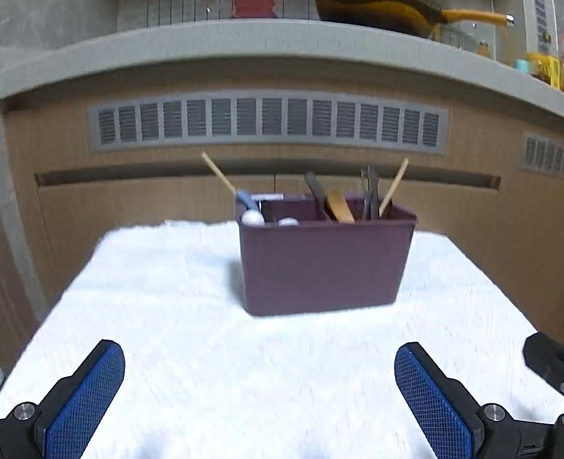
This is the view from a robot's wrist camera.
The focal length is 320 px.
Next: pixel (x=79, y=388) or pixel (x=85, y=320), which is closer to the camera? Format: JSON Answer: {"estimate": "pixel (x=79, y=388)"}
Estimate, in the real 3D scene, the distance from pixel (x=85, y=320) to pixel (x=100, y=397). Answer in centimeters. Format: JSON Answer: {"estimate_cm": 27.1}
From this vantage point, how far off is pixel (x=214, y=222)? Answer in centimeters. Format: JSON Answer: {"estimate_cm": 52.1}
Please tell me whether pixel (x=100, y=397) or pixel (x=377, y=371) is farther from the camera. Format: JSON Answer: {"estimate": "pixel (x=377, y=371)"}
